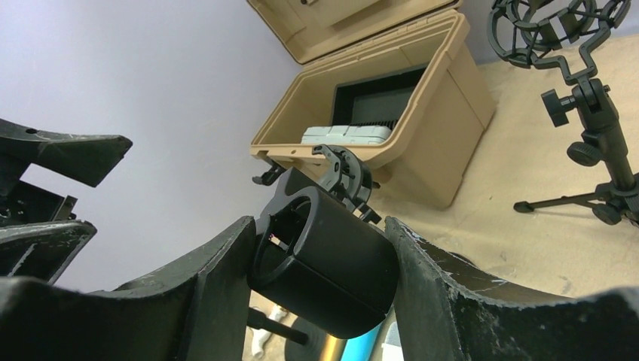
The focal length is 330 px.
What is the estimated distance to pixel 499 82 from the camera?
55.8 centimetres

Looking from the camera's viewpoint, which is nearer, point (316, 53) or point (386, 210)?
point (386, 210)

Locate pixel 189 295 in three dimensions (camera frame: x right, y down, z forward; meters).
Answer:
(-0.031, 0.025, 0.075)

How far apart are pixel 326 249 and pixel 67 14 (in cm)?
78.4

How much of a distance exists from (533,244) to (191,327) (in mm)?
409

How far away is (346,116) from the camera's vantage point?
27.93 inches

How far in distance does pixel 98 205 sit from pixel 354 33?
628 millimetres

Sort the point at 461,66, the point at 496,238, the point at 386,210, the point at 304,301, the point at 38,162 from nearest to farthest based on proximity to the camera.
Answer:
the point at 304,301, the point at 38,162, the point at 496,238, the point at 461,66, the point at 386,210

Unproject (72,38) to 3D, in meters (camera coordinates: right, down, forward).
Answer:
(-0.487, -0.282, 0.622)

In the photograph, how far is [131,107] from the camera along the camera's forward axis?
688 millimetres

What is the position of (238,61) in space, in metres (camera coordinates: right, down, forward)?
(-0.212, -0.302, 0.794)

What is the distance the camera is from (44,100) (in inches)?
24.09

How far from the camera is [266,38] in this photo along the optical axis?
0.823 metres

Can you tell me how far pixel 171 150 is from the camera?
0.741 meters

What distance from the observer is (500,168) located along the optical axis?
0.464m

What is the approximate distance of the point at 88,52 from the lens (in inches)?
25.05

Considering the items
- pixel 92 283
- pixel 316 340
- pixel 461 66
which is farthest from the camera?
pixel 92 283

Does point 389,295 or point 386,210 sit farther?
point 386,210

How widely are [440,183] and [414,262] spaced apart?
37.8 centimetres

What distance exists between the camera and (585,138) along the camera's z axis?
9.56 inches

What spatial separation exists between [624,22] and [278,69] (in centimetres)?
67.5

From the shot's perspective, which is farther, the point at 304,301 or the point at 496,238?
the point at 496,238

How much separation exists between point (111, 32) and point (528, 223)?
2.646 ft
